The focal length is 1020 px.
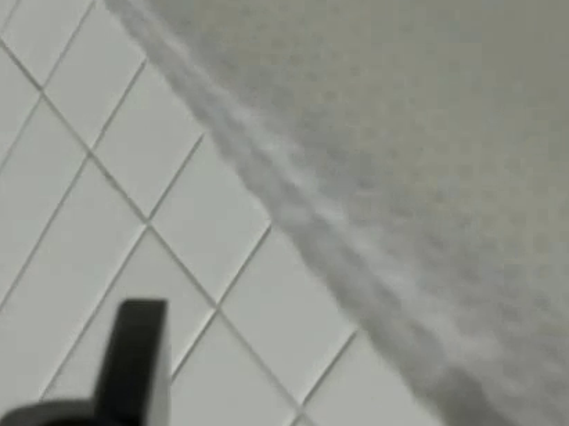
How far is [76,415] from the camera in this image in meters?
0.115

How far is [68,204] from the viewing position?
0.620 meters

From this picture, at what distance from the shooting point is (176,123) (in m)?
0.566

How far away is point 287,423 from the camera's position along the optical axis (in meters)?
0.480

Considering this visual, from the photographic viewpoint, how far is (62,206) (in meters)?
0.624

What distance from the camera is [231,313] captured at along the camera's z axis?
0.515 meters

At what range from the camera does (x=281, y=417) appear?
483mm

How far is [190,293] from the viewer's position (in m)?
0.537
